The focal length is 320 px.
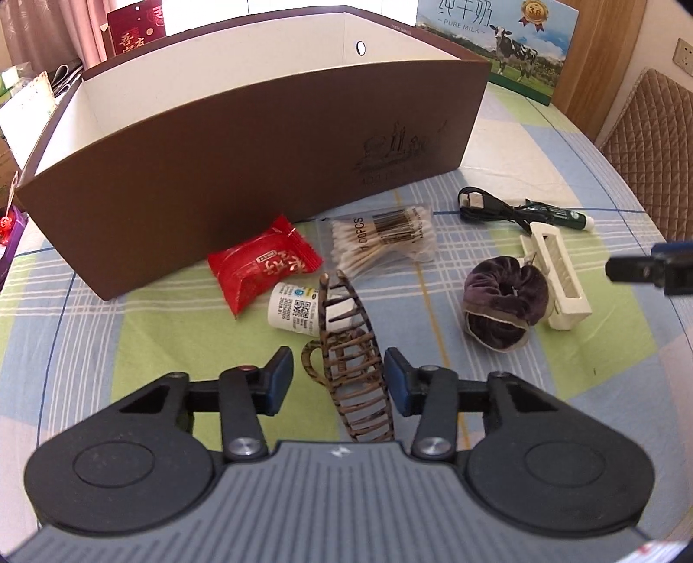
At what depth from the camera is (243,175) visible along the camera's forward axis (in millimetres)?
186

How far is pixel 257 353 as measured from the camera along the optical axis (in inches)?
7.43

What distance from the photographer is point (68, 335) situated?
0.18 meters

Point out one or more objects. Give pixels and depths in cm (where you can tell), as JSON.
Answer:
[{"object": "black USB cable", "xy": [490, 208]}, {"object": "red snack packet", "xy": [264, 262], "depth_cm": 19.9}, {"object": "white bottle", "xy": [293, 313], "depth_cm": 18.0}, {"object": "open brown box", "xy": [260, 165], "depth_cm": 18.6}, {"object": "green tube", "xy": [559, 215], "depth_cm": 25.9}, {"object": "purple scrunchie", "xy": [503, 310], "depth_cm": 16.2}]

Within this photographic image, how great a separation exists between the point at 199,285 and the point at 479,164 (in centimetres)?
29.2

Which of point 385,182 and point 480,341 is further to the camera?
point 385,182

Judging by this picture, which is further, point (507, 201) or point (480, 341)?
point (507, 201)

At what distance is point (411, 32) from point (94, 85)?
354 mm

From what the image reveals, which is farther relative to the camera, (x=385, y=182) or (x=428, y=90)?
(x=385, y=182)

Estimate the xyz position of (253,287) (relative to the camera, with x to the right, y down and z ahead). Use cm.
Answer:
(-5.5, 0.7, 20.0)

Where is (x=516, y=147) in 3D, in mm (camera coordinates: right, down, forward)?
(218, -159, 336)

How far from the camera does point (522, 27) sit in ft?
1.13

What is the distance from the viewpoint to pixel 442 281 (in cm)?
22.4

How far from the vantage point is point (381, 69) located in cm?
16.8

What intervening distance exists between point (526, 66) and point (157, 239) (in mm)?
584

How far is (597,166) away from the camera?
33.5cm

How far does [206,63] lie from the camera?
30.0cm

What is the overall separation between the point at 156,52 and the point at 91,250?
25.9 centimetres
